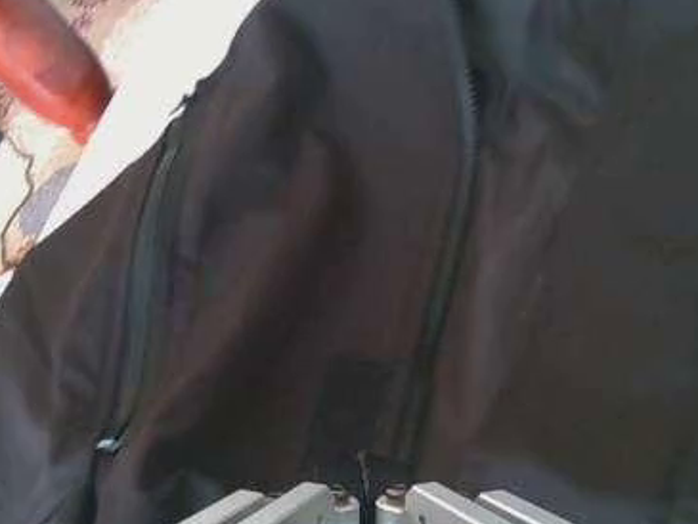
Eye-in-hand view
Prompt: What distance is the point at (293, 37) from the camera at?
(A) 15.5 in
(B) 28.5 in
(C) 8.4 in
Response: A

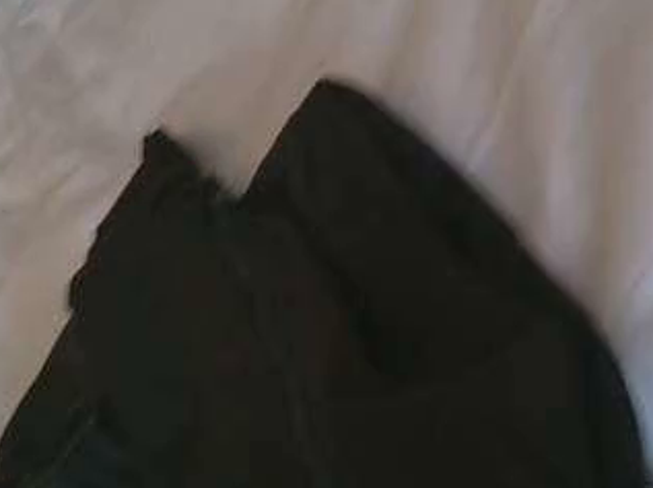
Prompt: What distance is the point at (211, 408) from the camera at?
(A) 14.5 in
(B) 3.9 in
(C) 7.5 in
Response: A

